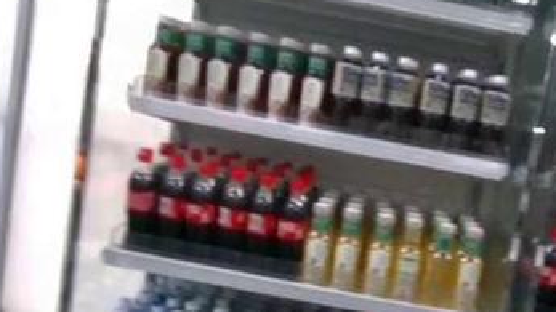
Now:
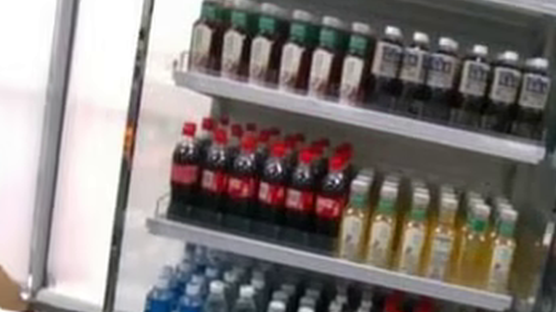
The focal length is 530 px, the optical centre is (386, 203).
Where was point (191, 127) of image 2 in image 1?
[147, 152]
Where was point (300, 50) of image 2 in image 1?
[258, 72]
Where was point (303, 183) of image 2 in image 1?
[264, 206]
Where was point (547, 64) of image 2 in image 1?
[506, 81]
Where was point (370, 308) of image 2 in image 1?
out of view
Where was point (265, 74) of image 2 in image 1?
[222, 97]
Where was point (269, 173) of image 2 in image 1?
[229, 198]
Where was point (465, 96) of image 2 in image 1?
[426, 115]
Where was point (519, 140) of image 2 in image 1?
[483, 157]
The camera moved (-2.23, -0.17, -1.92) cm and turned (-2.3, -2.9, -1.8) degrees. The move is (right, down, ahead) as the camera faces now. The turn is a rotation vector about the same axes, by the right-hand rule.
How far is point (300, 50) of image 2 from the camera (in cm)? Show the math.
Match in image 1: (258, 72)
Lens distortion: small
With the camera's turn undone = (258, 72) rotated by (2.3, 2.9, 1.8) degrees = (289, 47)
Shift in x = 289 − 300 = -11 px
Pixels from centre = 289 − 386 = -97 px
Depth = (focal length × move right − pixels from centre × move ahead) ÷ shift = (530 × (-2.23) − (-97) × (-1.92)) ÷ (-11) = (-1181.9 − 186.24) ÷ (-11) = -1368.14 ÷ (-11) = 124.4 cm
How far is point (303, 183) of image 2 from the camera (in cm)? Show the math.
Match in image 1: (264, 206)
Lens distortion: small
With the camera's turn undone = (264, 206) rotated by (2.3, 2.9, 1.8) degrees = (292, 181)
Shift in x = 292 − 303 = -11 px
Pixels from centre = 292 − 386 = -94 px
Depth = (focal length × move right − pixels from centre × move ahead) ÷ shift = (530 × (-2.23) − (-94) × (-1.92)) ÷ (-11) = (-1181.9 − 180.48) ÷ (-11) = -1362.38 ÷ (-11) = 123.9 cm
